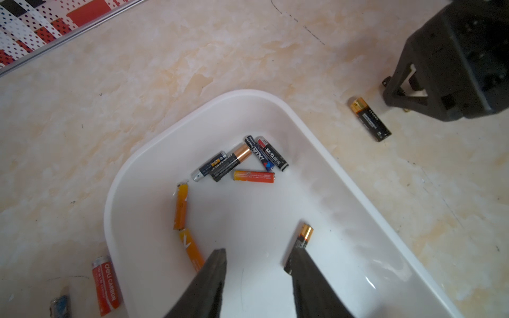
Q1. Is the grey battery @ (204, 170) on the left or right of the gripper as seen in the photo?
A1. left

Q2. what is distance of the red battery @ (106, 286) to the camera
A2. 17.0 centimeters

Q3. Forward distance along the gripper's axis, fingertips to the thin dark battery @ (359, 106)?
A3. 13.5 centimeters

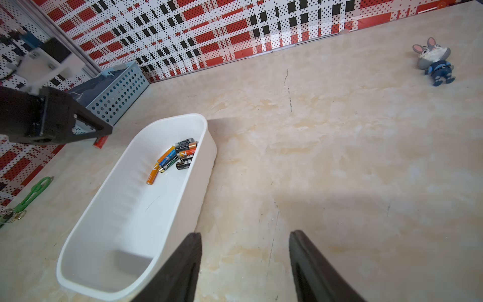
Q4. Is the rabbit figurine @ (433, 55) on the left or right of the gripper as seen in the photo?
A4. right

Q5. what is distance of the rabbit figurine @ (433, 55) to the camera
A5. 25.9 centimeters

